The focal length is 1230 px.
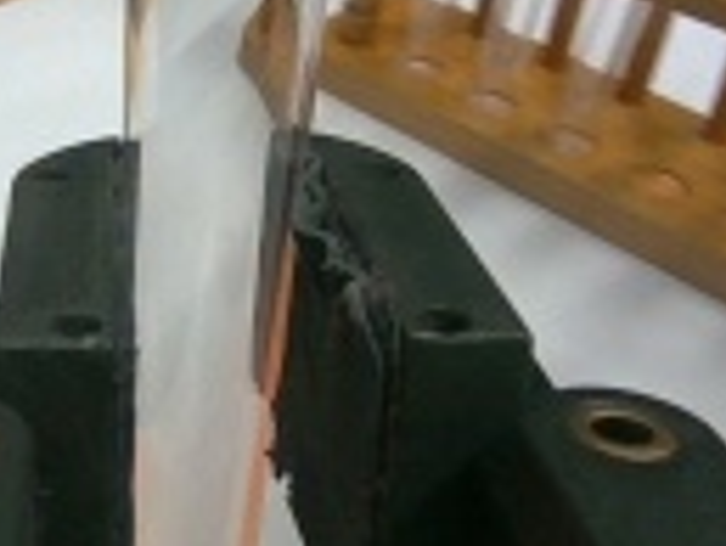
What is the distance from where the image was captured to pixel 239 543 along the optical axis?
90mm

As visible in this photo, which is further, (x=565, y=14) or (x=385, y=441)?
(x=565, y=14)

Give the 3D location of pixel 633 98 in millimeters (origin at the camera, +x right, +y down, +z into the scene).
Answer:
(87, -59, 437)

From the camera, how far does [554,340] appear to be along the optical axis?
35.9 cm

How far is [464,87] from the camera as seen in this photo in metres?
0.431

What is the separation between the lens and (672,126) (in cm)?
43.0

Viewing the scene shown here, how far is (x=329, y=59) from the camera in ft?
1.429

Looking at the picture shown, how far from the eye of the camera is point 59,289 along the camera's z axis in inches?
3.13

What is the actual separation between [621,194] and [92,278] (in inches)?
12.94

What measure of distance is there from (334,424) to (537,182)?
32.7 centimetres

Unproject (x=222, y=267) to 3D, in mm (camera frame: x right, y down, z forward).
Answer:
(-9, 0, 79)

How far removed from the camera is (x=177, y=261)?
7.8 centimetres

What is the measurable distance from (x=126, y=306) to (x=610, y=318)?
0.304 m

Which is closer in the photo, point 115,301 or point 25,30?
point 115,301

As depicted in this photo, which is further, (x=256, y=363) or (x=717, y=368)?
(x=717, y=368)

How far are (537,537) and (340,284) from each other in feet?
0.073

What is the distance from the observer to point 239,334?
0.268 ft
